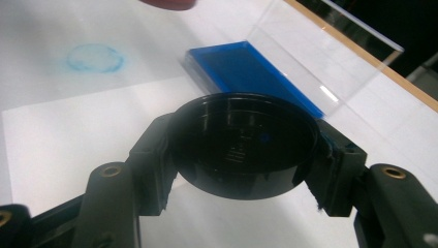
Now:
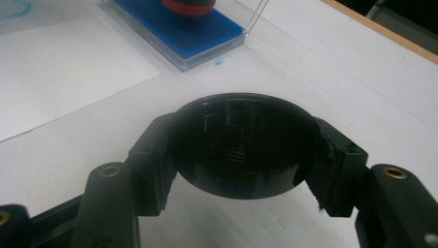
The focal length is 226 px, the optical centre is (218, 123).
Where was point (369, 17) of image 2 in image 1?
[411, 79]
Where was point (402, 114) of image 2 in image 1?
out of view
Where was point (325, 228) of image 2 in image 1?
out of view
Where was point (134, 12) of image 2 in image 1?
[219, 83]
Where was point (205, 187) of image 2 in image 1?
on the gripper
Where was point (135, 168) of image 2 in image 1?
on the gripper
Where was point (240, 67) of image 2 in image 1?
hidden
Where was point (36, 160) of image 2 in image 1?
out of view
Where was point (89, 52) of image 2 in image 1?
hidden
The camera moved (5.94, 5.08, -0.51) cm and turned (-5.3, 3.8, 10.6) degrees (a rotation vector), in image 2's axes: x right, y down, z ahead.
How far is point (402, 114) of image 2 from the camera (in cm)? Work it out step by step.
Match in image 1: out of view, so can't triangulate
Estimated depth ≈ 23.0 cm
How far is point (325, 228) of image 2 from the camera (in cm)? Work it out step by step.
Match in image 1: out of view, so can't triangulate
Estimated depth ≈ 14.2 cm
